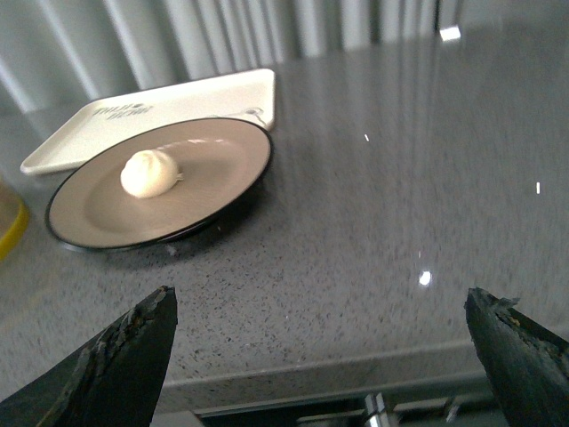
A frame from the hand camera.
Prompt: Is the grey-brown plate located at (214,170) closer to the camera or farther from it than the cream tray located at (179,106)?
Response: closer

Prompt: Which way does the cream tray located at (179,106) need to move relative to the camera to reach the small white bun, farther or closer?
Response: closer

Prompt: Is the small white bun narrow enough to fit in a gripper that opens to 3.1 inches? True or false?
Response: true

Prompt: Down or up in the picture: which way must the cream tray located at (179,106) go to end up at the small white bun?
Response: down

